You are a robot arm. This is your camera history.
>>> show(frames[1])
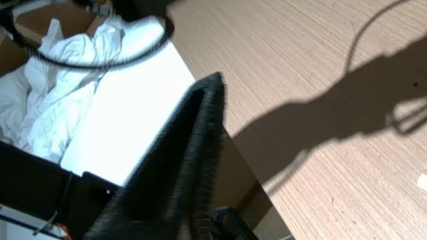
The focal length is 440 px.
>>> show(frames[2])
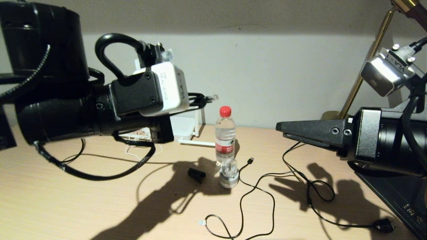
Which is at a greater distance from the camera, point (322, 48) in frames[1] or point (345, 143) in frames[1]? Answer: point (322, 48) in frames[1]
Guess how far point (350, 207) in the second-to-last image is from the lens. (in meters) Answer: 0.452
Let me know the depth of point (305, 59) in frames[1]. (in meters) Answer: 0.602
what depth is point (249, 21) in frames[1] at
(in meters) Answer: 0.758
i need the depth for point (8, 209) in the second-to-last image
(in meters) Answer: 0.559
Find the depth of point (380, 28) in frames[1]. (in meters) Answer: 0.507
